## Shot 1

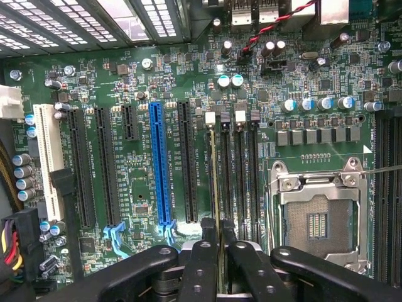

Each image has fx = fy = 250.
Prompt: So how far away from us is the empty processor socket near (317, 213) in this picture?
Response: around 19 cm

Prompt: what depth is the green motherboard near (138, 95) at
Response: around 18 cm

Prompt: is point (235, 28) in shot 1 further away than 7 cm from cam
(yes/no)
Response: yes

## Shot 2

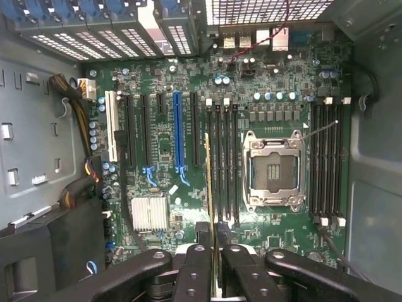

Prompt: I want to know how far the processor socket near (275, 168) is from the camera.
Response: around 31 cm

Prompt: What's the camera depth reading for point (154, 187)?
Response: around 32 cm

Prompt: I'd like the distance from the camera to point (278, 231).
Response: around 32 cm

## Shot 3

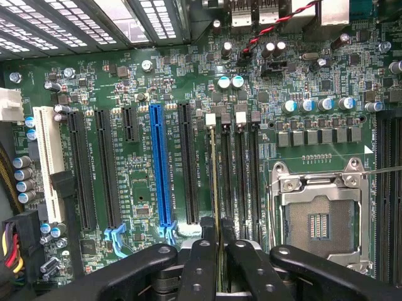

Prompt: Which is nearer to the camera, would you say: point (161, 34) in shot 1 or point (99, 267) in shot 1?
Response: point (161, 34) in shot 1

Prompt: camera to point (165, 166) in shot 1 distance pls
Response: around 19 cm

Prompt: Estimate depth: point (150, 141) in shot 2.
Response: around 32 cm

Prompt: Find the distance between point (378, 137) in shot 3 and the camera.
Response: around 18 cm

